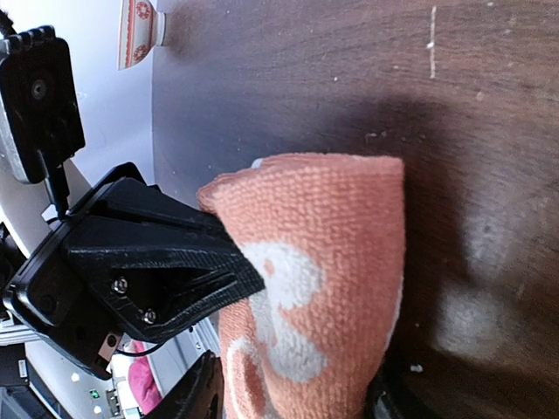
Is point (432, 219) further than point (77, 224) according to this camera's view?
No

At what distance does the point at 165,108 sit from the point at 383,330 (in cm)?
36.2

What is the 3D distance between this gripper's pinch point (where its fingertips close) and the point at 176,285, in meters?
0.059

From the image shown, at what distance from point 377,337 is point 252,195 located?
0.149 feet

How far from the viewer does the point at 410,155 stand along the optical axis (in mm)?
69

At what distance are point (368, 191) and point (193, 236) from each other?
6.2cm

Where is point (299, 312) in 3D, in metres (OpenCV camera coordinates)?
(0.003, 0.023, 0.063)

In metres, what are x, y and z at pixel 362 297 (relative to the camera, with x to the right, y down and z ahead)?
(0.017, 0.019, 0.061)

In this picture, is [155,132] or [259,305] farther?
[155,132]

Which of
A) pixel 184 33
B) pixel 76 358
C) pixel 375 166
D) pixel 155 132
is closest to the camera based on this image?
pixel 375 166

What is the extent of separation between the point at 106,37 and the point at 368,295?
1.894ft

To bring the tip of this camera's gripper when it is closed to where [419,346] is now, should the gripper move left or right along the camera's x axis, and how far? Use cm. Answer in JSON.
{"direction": "right", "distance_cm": 3.7}

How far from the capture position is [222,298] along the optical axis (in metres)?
0.107

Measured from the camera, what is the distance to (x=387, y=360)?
0.084 m

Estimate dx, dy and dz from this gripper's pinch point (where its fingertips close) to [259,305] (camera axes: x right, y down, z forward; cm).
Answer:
(-1.0, -2.1, 0.7)

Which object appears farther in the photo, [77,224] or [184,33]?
[184,33]

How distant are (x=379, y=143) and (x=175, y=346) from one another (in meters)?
0.706

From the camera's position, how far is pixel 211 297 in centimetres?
10.7

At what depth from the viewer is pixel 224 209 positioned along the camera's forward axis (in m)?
0.081

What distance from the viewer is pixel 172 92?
0.962 ft

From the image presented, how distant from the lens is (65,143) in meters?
0.090

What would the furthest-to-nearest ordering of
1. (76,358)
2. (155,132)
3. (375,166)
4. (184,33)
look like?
(155,132)
(184,33)
(76,358)
(375,166)

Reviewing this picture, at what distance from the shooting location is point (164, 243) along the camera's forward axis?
9.4cm

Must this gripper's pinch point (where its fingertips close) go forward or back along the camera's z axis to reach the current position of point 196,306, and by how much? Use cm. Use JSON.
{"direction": "forward", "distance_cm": 1.8}

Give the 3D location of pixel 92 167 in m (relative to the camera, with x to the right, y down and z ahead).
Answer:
(-0.360, -0.076, 0.473)

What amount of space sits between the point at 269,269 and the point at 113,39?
55.5 cm

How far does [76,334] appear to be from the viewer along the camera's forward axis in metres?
0.094
